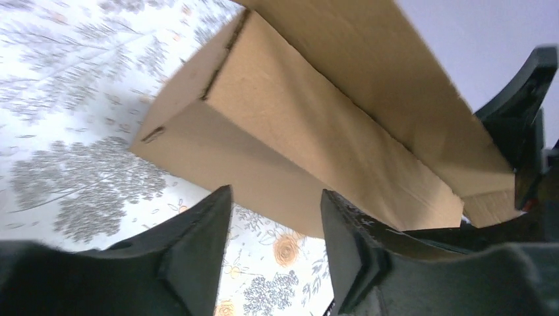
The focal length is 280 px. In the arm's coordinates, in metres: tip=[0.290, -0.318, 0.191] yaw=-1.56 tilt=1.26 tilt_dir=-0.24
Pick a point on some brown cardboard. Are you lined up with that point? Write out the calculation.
Brown cardboard: pixel (356, 39)
Going straight down, the gripper lands at: (169, 220)
Error right in the image ~ 0.016 m
Error up in the image ~ 0.078 m
Image right, in the arm's axes = (cos(yaw), sin(yaw)) = (cos(-1.56), sin(-1.56)) = (0.011, -1.000)
Image up, in the arm's axes = (-sin(yaw), cos(yaw)) = (1.000, 0.011)
Move = error right * image right + error up * image up = 0.016 * (0.011, -1.000) + 0.078 * (1.000, 0.011) = (0.078, -0.015) m
New position = tip + move = (0.290, -0.318) + (0.078, -0.015) = (0.368, -0.333) m
Distance to move = sqrt(0.078**2 + (-0.015)**2) = 0.079 m
Lined up (within 0.02 m)? 0.079 >= 0.02, so no
